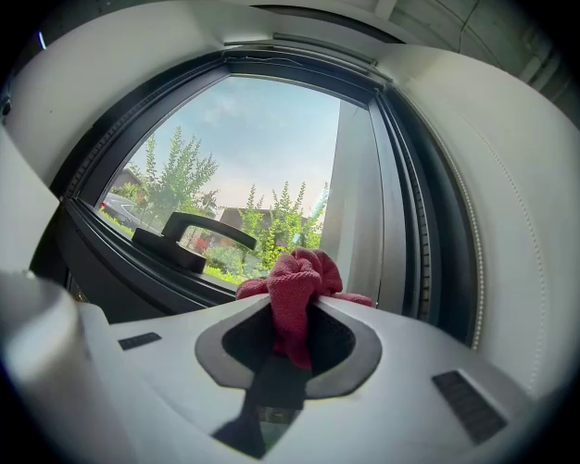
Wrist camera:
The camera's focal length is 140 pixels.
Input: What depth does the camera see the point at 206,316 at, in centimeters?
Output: Estimated at 6.2 cm.
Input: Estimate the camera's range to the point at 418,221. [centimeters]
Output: Close to 16.8 cm.
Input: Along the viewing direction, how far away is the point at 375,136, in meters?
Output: About 0.328 m from the camera.
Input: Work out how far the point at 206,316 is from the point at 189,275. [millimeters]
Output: 85 mm
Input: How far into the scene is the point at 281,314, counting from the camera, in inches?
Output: Around 3.3 in.
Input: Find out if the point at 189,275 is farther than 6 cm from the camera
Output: Yep
